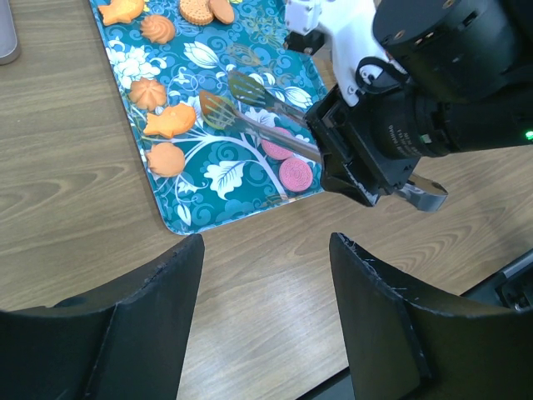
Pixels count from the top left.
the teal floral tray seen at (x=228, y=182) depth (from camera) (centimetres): 38.0
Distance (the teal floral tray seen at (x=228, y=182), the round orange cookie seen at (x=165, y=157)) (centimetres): 7.6
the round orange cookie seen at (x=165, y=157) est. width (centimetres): 3.8
